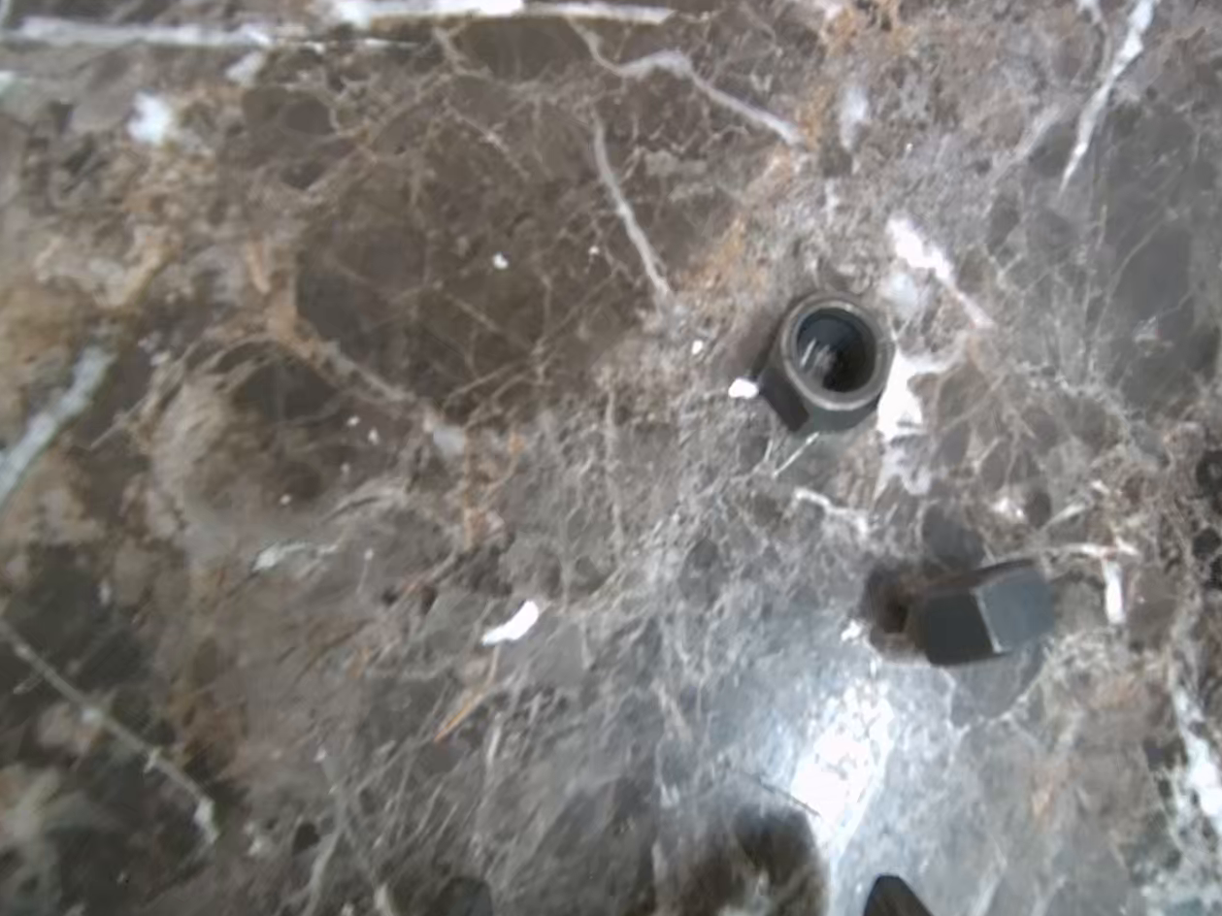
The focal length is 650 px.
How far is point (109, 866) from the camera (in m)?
0.10
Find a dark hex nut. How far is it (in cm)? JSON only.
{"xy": [975, 616], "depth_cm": 10.2}
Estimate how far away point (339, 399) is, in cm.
11.2
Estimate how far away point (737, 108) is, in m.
0.13
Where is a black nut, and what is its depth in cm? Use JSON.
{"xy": [801, 394], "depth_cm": 11.1}
